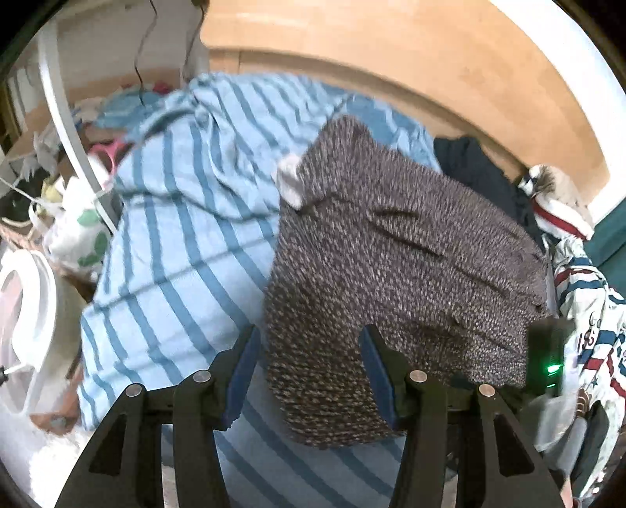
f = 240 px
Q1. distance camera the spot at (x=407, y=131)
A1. ~48.0 cm

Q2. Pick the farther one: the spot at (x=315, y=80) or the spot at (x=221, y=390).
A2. The spot at (x=315, y=80)

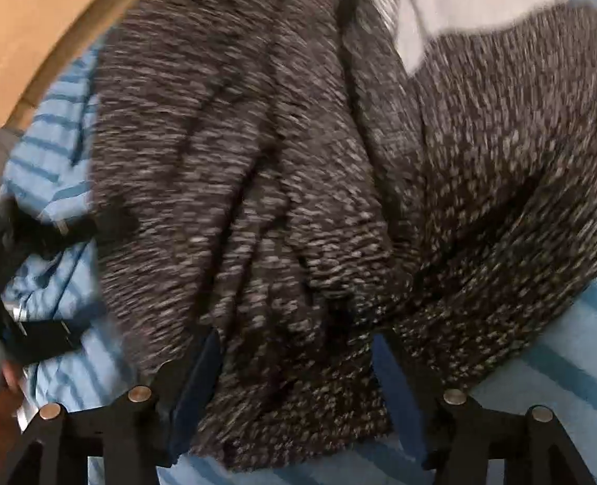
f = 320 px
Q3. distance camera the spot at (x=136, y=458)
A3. ~5.1 cm

